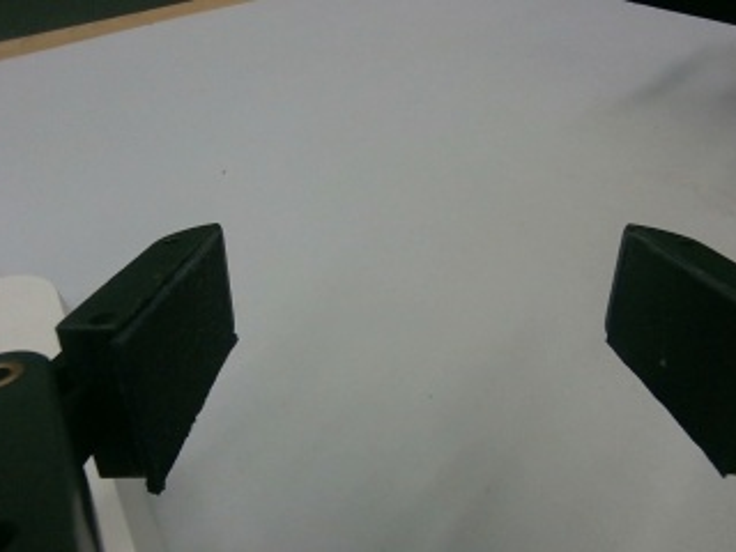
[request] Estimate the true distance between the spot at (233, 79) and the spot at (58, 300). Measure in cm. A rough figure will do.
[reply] 25 cm
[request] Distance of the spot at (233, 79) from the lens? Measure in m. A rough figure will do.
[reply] 0.36 m
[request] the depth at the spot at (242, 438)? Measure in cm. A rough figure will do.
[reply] 16 cm
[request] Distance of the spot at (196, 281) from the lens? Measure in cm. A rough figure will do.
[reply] 9 cm
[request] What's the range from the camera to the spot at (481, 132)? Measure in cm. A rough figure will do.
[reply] 31 cm
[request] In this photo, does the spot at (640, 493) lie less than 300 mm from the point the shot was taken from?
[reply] yes
